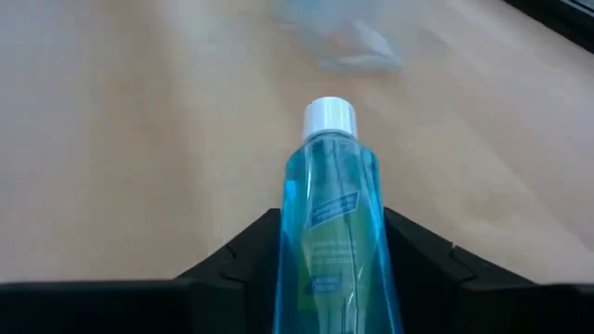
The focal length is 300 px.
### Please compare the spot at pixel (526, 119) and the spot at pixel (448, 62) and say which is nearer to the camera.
Of the spot at pixel (526, 119) and the spot at pixel (448, 62), the lower depth value goes to the spot at pixel (526, 119).

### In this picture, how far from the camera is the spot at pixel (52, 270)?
Relative to the camera, the spot at pixel (52, 270) sits at a depth of 9.9cm.

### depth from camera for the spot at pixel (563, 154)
The depth of the spot at pixel (563, 154) is 15.5cm.

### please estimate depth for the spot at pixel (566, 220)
The spot at pixel (566, 220) has a depth from the camera of 12.8cm.

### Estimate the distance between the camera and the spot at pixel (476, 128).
Looking through the camera, the spot at pixel (476, 128) is about 16.2cm away.

